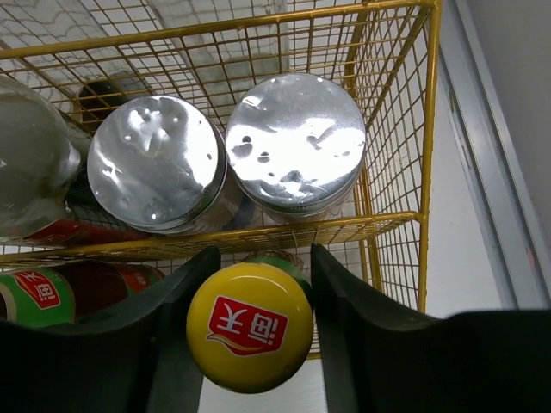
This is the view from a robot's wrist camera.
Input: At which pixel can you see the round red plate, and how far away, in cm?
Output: I don't see any round red plate in this image.
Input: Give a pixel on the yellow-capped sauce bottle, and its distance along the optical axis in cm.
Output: x=250, y=337, 8.8cm
